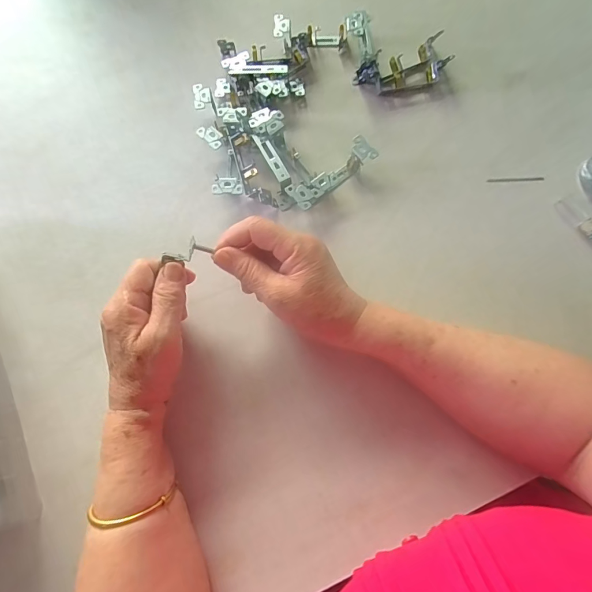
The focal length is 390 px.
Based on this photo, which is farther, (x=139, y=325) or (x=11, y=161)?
(x=11, y=161)

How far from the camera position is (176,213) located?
429 millimetres

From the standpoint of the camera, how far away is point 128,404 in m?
0.309

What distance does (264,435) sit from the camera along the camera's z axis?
0.365 m

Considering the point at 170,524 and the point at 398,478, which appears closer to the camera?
the point at 170,524

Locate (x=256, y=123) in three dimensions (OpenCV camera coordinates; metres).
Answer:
(-0.043, -0.188, 0.421)

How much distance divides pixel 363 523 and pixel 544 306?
0.903 ft

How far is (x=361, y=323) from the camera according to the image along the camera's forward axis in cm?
31.7

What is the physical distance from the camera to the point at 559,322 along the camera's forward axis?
38.8cm

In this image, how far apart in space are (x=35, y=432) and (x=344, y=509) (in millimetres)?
302

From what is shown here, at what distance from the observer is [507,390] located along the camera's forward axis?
0.300 metres

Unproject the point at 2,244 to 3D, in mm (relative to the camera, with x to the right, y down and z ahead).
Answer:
(-324, -56, 427)

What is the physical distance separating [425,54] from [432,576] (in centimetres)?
51.2

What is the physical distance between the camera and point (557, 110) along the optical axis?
436mm

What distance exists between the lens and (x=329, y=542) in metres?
0.338

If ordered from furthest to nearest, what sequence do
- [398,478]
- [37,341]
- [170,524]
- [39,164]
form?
1. [39,164]
2. [37,341]
3. [398,478]
4. [170,524]

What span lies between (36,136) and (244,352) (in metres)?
0.366

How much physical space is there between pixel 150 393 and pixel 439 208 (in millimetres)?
339

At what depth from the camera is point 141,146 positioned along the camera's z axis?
45.4cm

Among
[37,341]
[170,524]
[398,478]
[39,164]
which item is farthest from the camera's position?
[39,164]

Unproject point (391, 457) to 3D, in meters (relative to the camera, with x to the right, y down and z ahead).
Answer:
(0.087, 0.147, 0.353)

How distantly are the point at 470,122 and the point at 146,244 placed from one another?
15.25 inches

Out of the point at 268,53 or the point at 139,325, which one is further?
the point at 268,53
